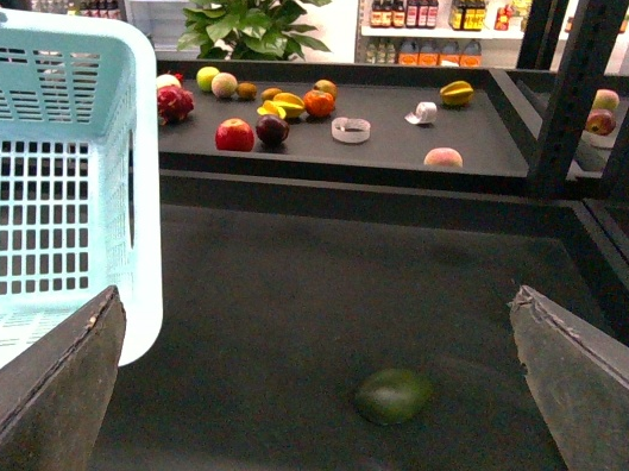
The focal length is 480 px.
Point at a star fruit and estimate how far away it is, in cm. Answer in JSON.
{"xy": [287, 106], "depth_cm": 131.1}
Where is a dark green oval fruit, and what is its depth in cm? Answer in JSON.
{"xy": [394, 395], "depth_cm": 53.0}
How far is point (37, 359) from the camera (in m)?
0.07
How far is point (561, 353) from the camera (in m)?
0.08
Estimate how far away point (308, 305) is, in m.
0.71
